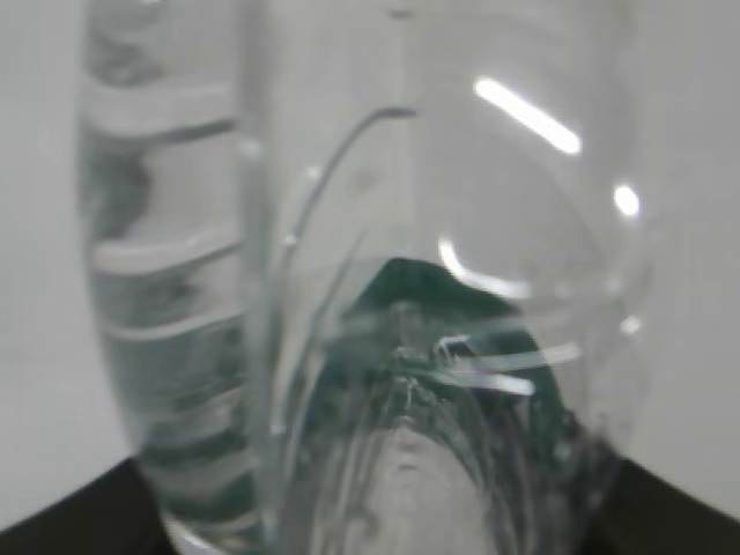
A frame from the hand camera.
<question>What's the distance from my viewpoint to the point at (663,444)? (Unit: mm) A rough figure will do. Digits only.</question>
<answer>305</answer>
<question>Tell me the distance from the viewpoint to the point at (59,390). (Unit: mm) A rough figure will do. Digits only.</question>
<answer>405</answer>
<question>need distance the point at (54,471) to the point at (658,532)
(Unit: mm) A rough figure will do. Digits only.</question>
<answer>445</answer>
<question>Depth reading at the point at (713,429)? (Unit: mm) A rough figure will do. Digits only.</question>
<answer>304</answer>
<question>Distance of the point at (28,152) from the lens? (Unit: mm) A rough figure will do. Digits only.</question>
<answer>352</answer>
